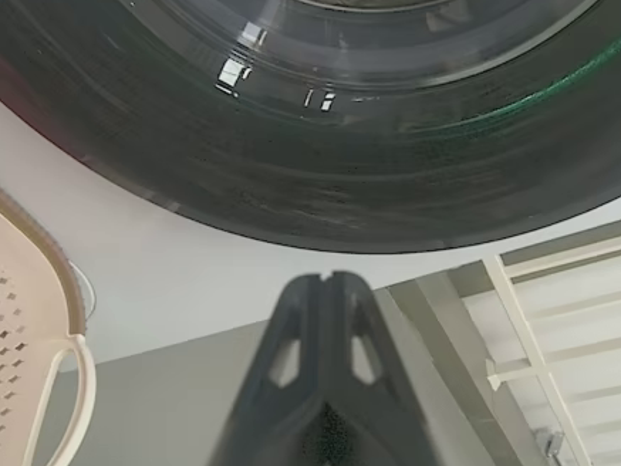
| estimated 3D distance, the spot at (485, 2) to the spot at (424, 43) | 41 mm. |
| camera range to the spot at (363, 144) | 420 mm. |
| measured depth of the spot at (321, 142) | 422 mm. |
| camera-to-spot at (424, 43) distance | 401 mm. |
